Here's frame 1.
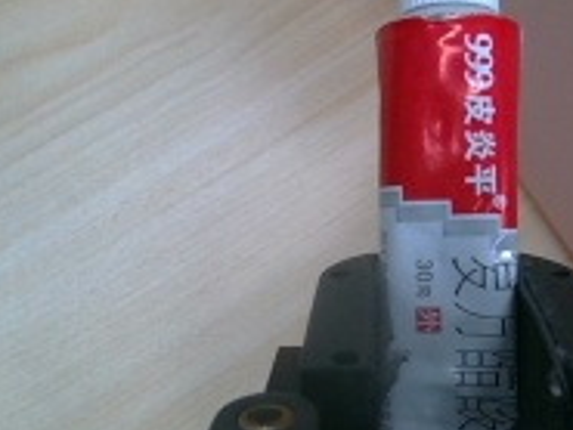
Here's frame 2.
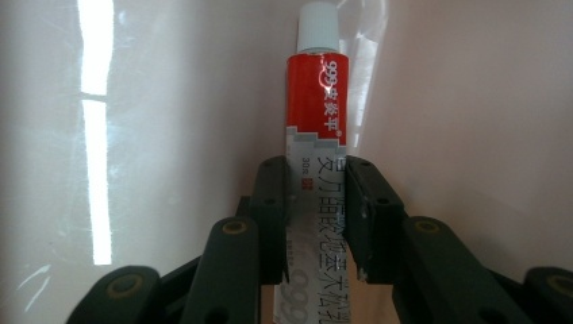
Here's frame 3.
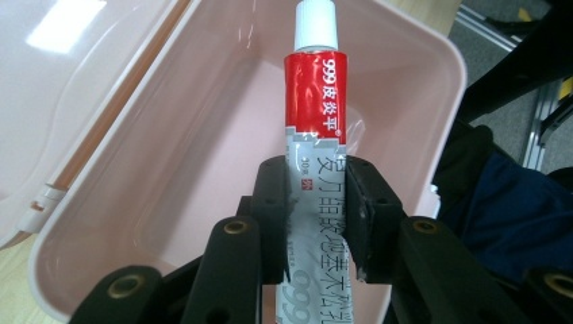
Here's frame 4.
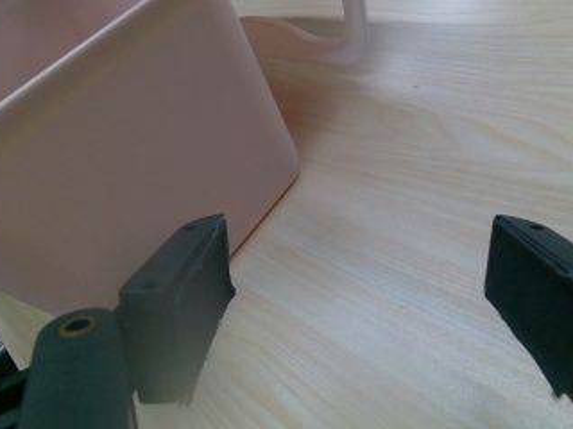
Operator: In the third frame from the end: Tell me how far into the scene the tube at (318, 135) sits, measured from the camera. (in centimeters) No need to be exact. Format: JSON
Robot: {"value_cm": 9}
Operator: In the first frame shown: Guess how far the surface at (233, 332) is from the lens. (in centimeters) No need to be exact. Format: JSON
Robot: {"value_cm": 18}
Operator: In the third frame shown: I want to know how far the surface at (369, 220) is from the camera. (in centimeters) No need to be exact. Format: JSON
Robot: {"value_cm": 8}
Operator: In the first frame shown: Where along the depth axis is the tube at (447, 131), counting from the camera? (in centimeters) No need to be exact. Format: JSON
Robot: {"value_cm": 9}
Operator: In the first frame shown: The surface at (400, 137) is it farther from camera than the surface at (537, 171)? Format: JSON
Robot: {"value": false}
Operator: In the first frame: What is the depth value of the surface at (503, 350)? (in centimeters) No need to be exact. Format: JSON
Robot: {"value_cm": 9}
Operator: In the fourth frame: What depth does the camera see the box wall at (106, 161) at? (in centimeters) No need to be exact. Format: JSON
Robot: {"value_cm": 16}
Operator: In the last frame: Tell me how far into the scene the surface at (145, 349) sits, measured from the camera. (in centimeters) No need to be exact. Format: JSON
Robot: {"value_cm": 7}
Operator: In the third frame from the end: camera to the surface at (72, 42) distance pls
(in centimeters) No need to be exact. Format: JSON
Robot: {"value_cm": 9}
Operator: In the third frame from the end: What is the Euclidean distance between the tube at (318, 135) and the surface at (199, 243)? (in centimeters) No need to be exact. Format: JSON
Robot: {"value_cm": 6}
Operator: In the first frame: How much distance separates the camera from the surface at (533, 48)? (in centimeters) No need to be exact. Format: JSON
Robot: {"value_cm": 17}
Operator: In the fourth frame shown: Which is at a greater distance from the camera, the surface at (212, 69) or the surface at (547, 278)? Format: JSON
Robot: {"value": "surface at (212, 69)"}
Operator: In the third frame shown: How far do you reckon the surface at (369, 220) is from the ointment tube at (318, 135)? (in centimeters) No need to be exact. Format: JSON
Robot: {"value_cm": 3}
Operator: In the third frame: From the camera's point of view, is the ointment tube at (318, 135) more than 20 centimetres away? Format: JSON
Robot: {"value": false}
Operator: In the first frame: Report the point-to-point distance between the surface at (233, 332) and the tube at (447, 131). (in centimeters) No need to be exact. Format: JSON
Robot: {"value_cm": 11}
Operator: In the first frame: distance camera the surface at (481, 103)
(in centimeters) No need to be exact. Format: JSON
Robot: {"value_cm": 9}
